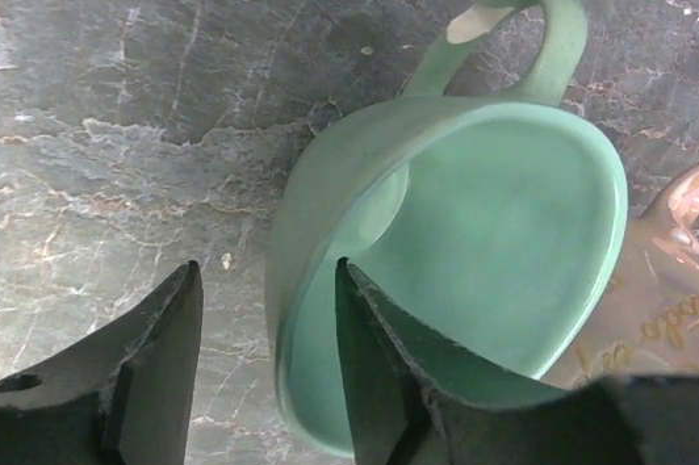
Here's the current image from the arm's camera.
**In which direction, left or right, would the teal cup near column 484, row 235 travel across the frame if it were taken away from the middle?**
right

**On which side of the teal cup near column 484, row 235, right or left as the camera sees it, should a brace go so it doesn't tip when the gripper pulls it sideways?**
left

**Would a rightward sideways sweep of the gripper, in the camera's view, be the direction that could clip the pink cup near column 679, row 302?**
yes

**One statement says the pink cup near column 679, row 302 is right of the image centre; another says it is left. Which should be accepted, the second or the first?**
the first

